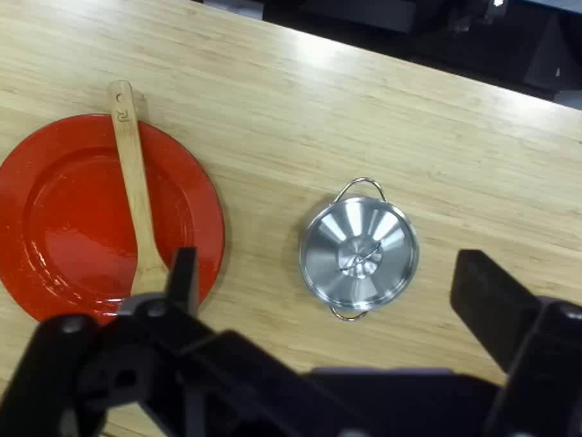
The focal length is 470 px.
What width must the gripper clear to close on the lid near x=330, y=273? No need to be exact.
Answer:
Width-wise, the lid near x=330, y=273 comes in at 12 cm.
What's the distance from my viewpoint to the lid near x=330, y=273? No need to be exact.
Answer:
The lid near x=330, y=273 appears at a camera distance of 48 cm.
